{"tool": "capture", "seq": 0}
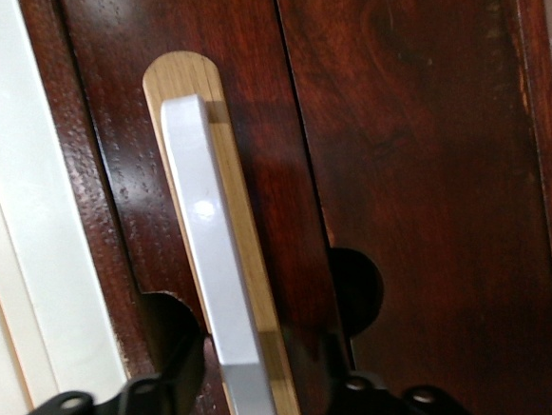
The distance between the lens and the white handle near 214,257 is 0.12 metres.
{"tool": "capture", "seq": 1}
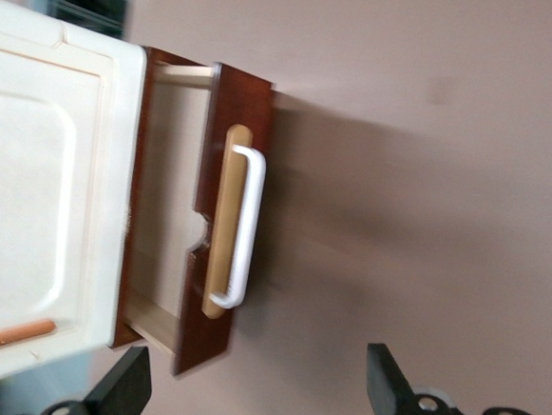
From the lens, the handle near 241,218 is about 0.39 metres away.
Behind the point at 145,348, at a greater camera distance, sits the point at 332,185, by 0.33 metres.
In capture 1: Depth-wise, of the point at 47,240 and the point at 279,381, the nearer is the point at 47,240.
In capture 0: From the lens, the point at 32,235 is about 0.15 metres away.
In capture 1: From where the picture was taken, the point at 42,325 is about 0.38 metres away.
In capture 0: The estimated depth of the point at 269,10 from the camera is 0.15 metres.
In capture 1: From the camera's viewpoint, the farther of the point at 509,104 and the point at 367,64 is the point at 367,64.
